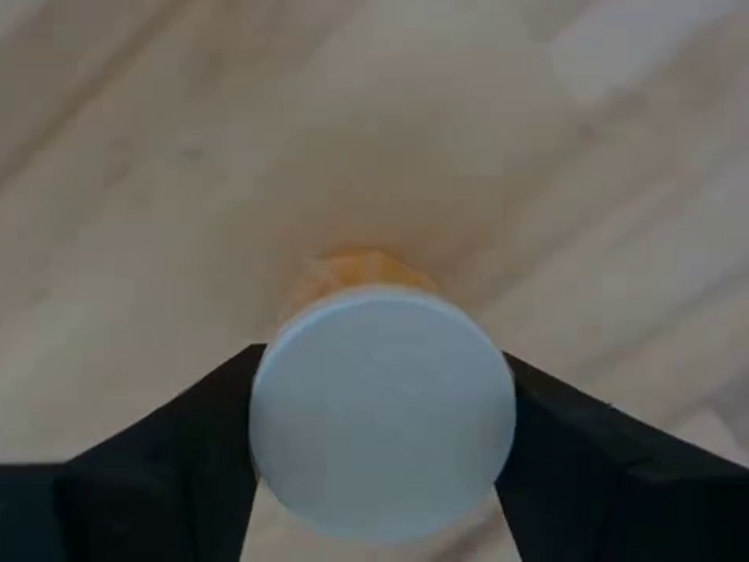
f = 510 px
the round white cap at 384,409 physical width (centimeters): 4
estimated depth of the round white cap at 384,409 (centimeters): 8
